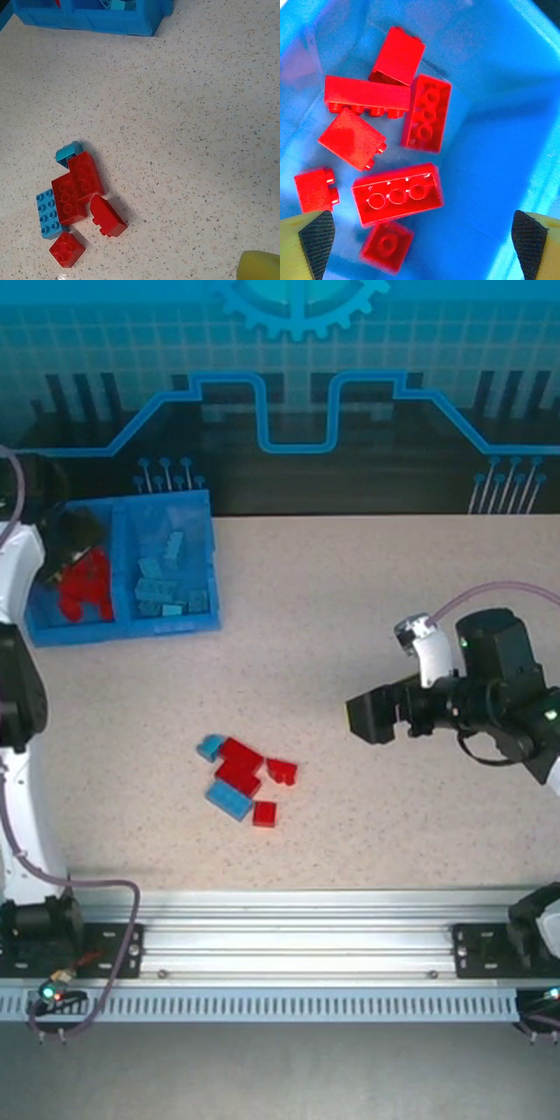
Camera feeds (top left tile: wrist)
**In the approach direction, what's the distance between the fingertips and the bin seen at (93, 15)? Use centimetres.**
41.3 cm

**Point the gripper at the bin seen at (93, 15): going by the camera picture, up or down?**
Up

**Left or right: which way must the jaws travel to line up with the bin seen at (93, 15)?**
Left

